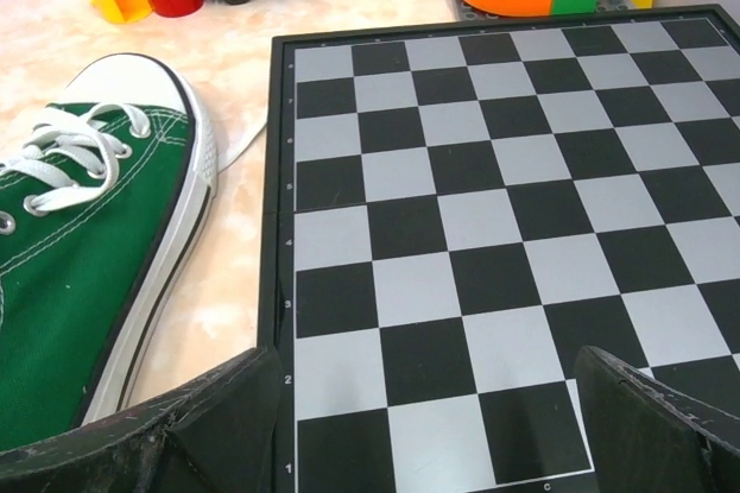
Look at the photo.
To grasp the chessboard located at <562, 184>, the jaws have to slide right.
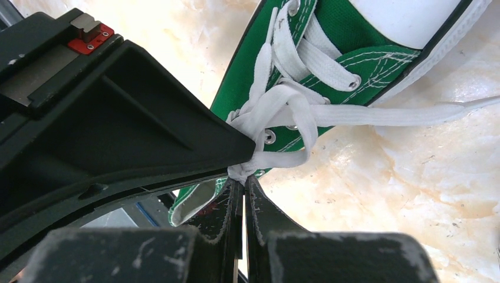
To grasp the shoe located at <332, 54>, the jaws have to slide right.
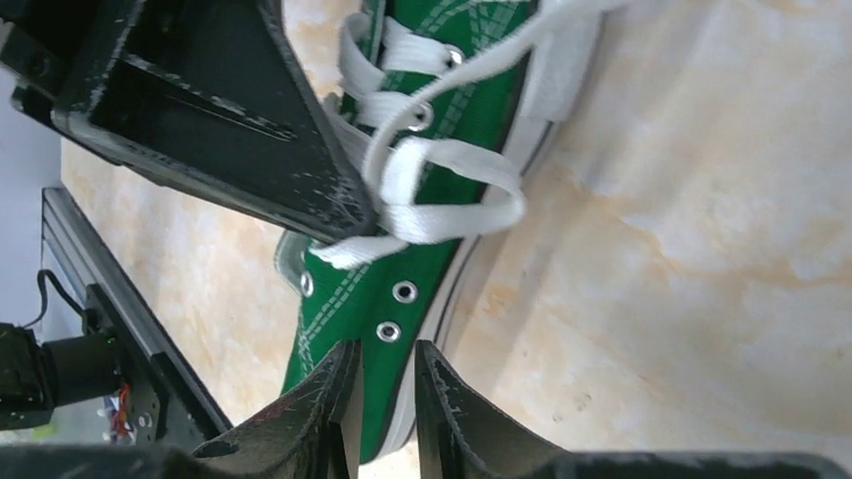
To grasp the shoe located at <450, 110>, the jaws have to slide right.
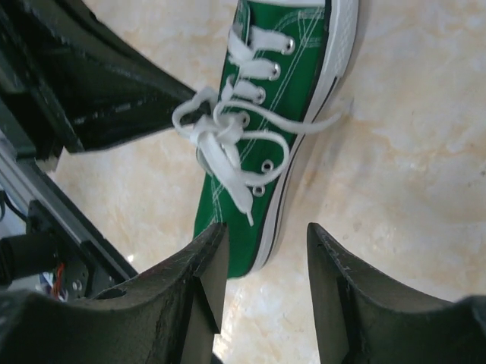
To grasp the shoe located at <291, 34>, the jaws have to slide right.
